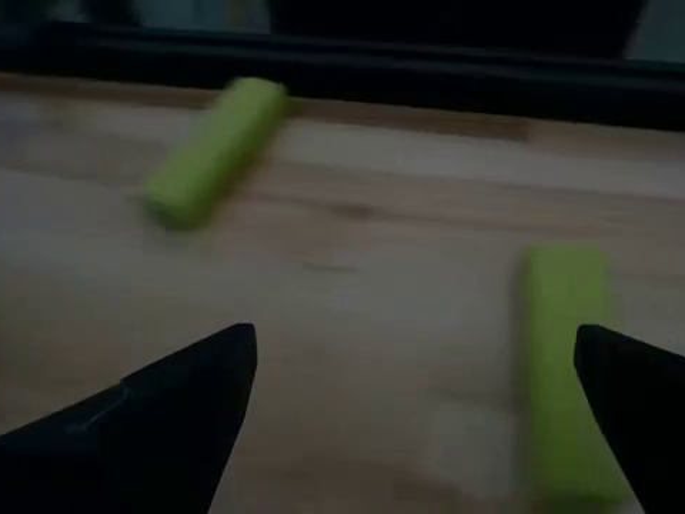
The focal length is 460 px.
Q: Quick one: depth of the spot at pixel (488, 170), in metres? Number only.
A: 0.186
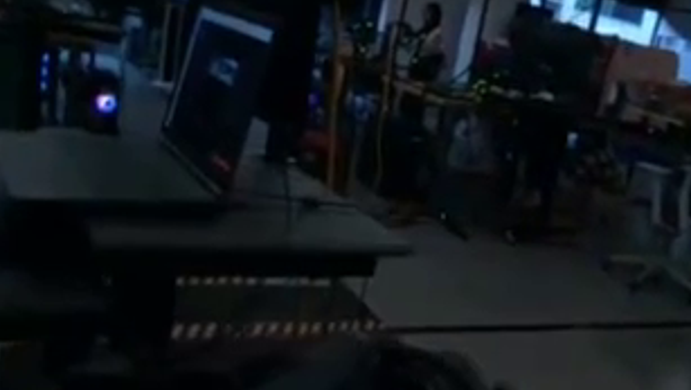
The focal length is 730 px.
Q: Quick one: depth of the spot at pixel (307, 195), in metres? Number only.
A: 1.262
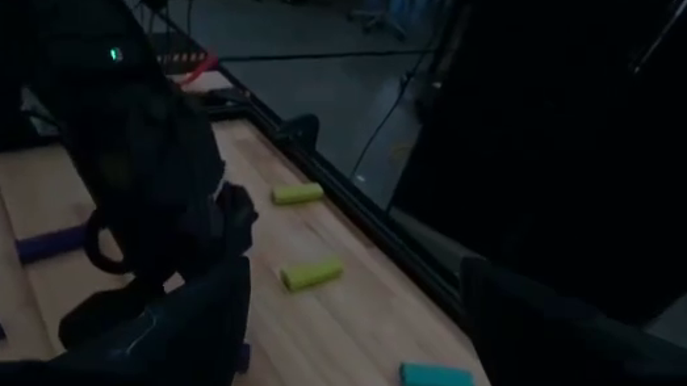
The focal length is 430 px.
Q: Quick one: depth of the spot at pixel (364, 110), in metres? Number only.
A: 2.895
